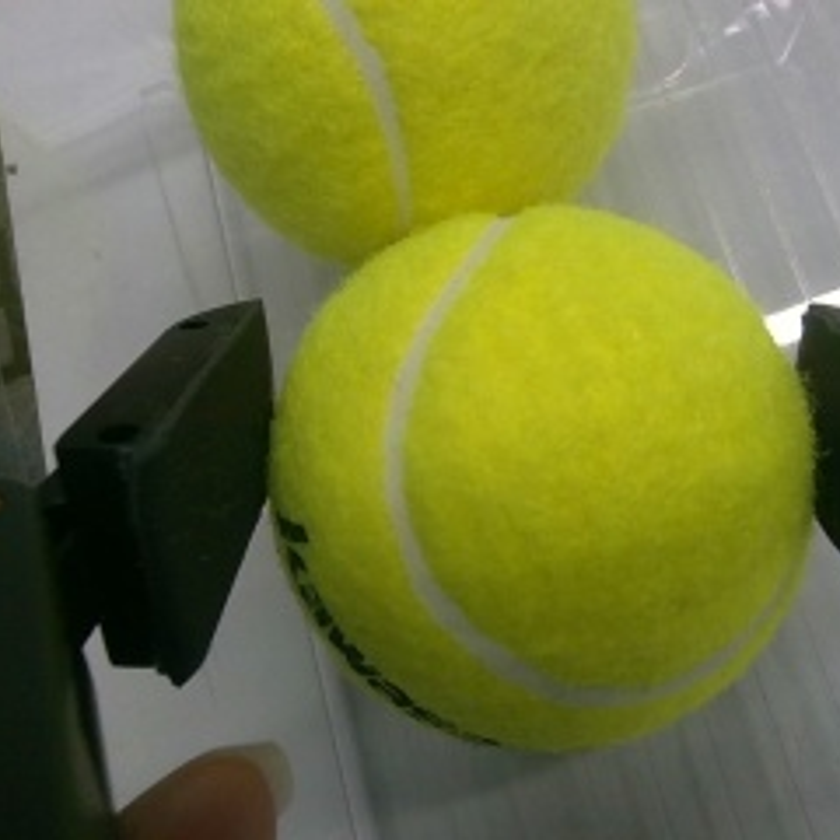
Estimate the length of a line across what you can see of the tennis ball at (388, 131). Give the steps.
Physical size ≈ 5.5 cm
Endpoints: (201, 131), (614, 131)
Size in the image = 614 - 201 = 413 px
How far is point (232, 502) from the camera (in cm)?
9.0
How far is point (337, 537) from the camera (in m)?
0.08
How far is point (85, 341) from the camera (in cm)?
15.1
